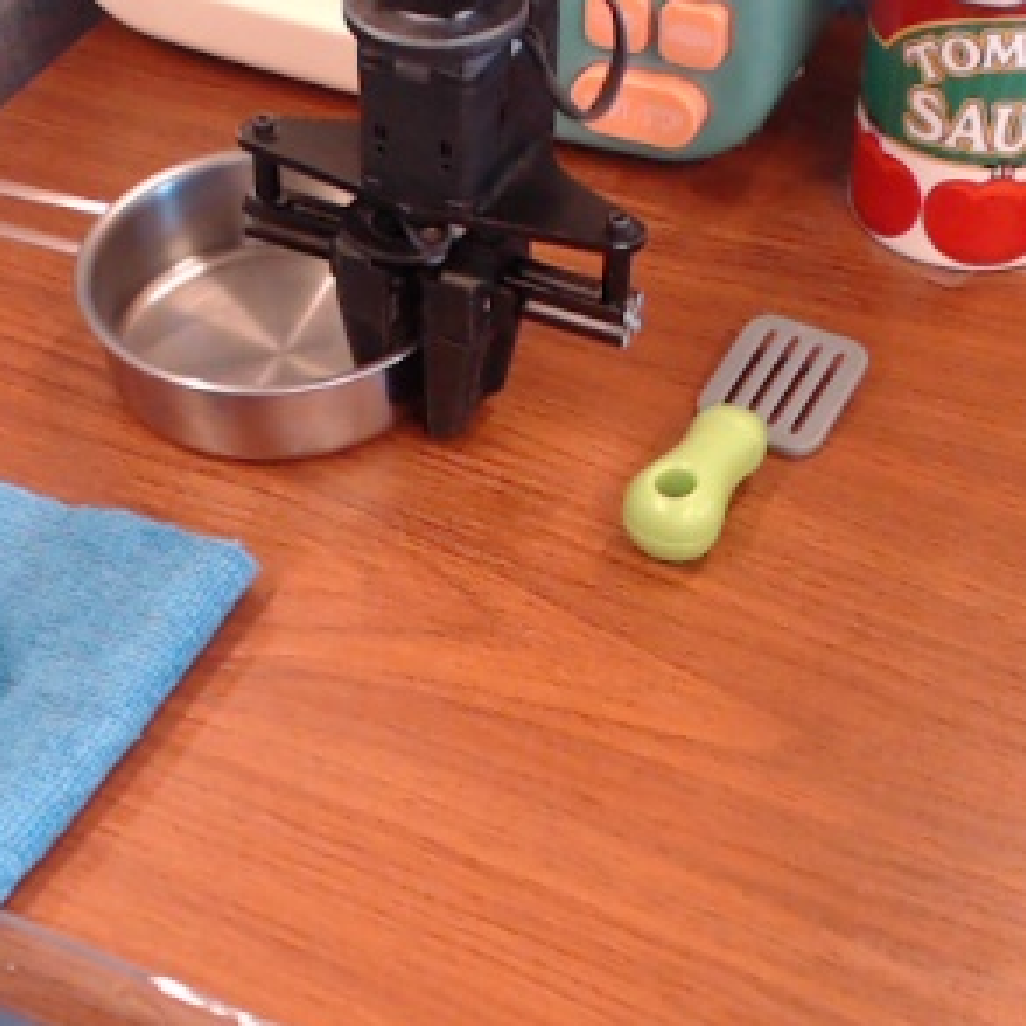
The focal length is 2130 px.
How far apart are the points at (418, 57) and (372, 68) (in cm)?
2.0
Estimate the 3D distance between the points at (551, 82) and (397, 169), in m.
0.046
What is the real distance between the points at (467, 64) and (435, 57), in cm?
0.9
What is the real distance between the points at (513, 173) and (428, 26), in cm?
5.1
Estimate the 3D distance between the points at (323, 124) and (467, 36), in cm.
6.9
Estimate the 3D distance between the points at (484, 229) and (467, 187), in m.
0.010
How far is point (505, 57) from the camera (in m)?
0.466
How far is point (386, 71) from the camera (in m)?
0.461
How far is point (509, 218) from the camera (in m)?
0.476
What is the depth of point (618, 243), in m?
0.470
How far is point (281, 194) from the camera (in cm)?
51.4
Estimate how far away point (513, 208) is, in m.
0.479
